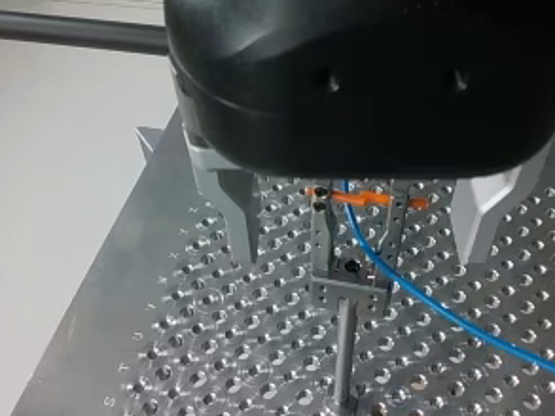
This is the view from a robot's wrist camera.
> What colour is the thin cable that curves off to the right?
The cable is blue.
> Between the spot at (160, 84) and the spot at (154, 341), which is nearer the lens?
spot at (154, 341)
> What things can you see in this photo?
There is a black gripper body with grey fingers, a metal plate full of holes, a metal bracket on a rod, an orange piece and a blue cable.
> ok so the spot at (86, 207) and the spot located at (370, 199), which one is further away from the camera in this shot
spot at (86, 207)
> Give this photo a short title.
Gripper above a perforated metal plate
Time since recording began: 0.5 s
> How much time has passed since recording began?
0.5 s has passed since recording began.
